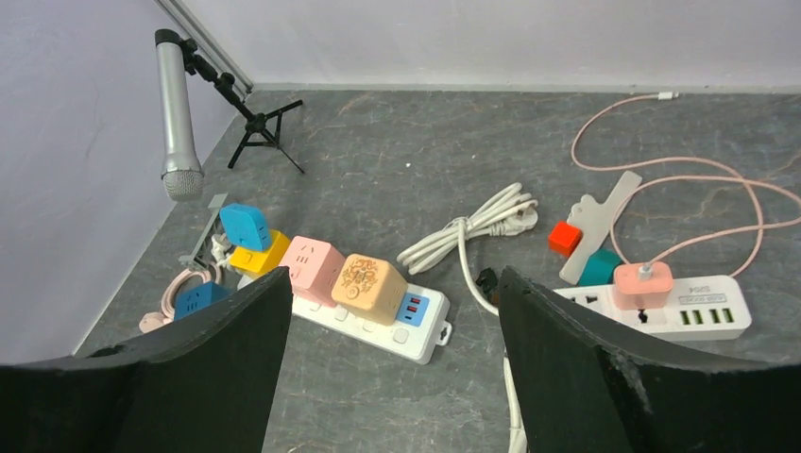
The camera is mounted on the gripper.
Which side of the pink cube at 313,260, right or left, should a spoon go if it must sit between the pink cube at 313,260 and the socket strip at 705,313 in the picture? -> right
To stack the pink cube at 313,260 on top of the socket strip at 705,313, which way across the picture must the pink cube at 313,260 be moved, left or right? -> right
